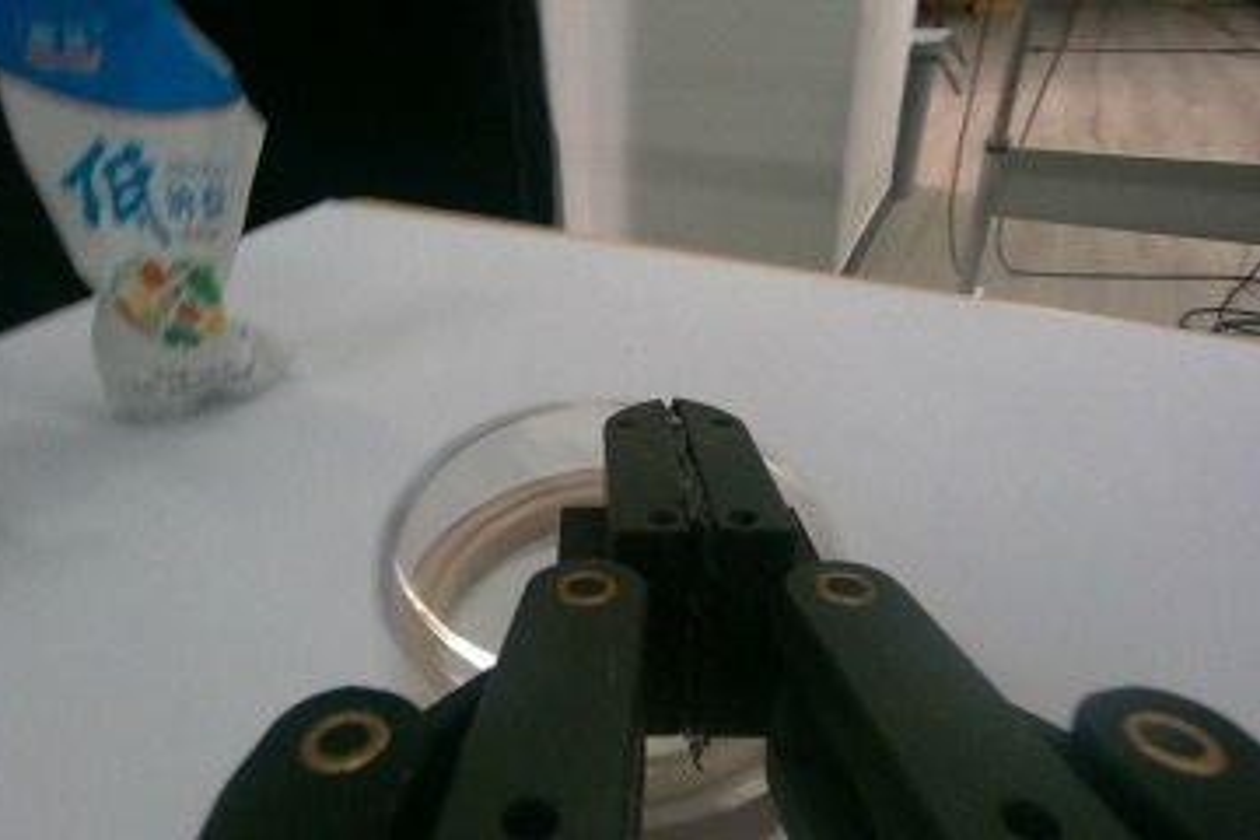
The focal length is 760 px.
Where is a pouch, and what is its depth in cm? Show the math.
Position in the image: (152, 211)
Endpoints: (52, 220), (260, 144)
Span in the image = sqrt((260 - 52)**2 + (220 - 144)**2) = 221 px
Real span ~ 9.3 cm
Depth = focal length * real span / span in the image = 760 * 9.3 / 221 = 32.0 cm
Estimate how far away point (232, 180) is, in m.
0.33
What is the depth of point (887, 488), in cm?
29.8
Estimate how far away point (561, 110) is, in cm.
184.1
